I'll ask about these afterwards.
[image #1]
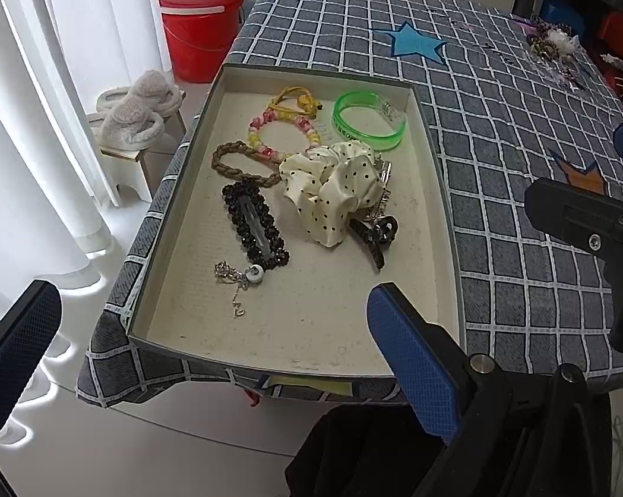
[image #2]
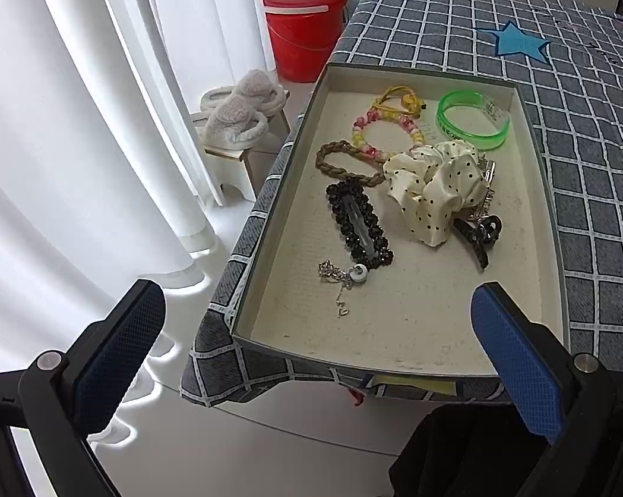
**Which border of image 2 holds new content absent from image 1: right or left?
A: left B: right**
A

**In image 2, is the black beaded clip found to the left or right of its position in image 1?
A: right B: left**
A

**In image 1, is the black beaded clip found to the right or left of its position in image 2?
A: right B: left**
B

